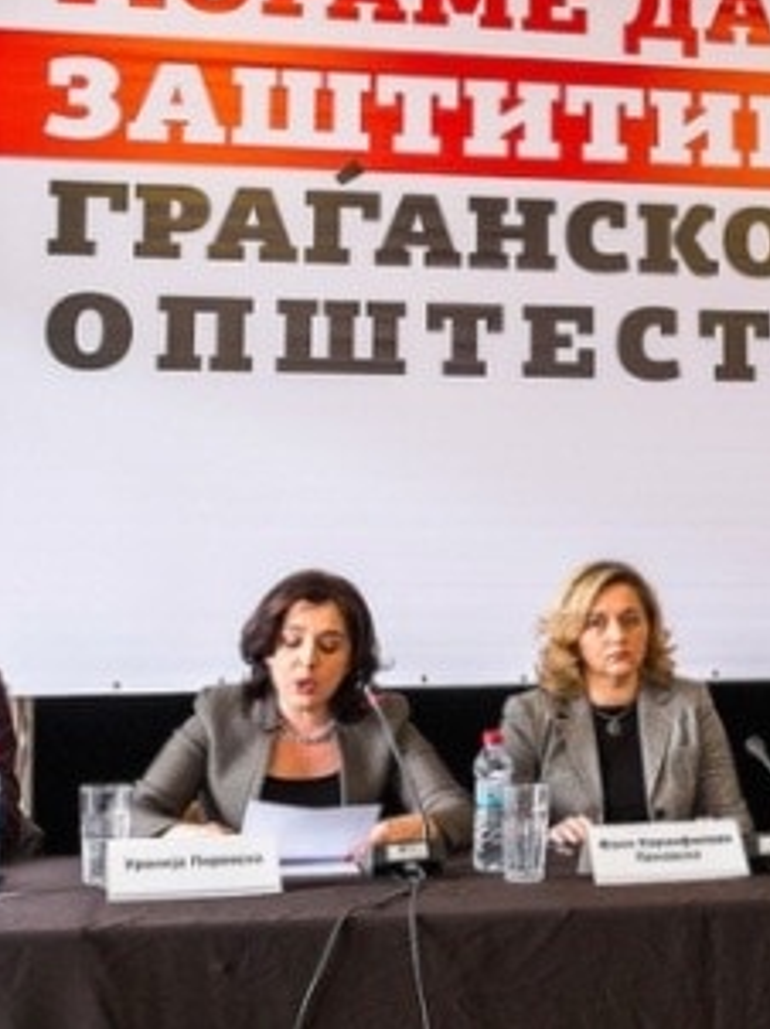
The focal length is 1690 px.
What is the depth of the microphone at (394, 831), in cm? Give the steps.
Opposite edges: (401, 699), (389, 869)
Real size parallel to the image plane ≈ 19.0 cm
Apparent size = sqrt((401 - 389)^2 + (869 - 699)^2) = 170 px
Depth = focal length * real size / apparent size = 1690 * 19.0 / 170 = 188.9 cm
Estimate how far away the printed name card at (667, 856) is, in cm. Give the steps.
Opposite edges: (588, 859), (747, 847)
Real size parallel to the image plane ≈ 17.7 cm
Apparent size = sqrt((747 - 588)^2 + (859 - 847)^2) = 159 px
Depth = focal length * real size / apparent size = 1690 * 17.7 / 159 = 188.1 cm
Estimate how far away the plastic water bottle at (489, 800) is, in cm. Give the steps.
Opposite edges: (493, 727), (490, 874)
Real size parallel to the image plane ≈ 17.2 cm
Apparent size = sqrt((493 - 490)^2 + (874 - 727)^2) = 147 px
Depth = focal length * real size / apparent size = 1690 * 17.2 / 147 = 197.7 cm
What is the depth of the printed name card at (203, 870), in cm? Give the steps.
Opposite edges: (104, 869), (279, 862)
Real size parallel to the image plane ≈ 18.2 cm
Apparent size = sqrt((279 - 104)^2 + (869 - 862)^2) = 175 px
Depth = focal length * real size / apparent size = 1690 * 18.2 / 175 = 175.8 cm
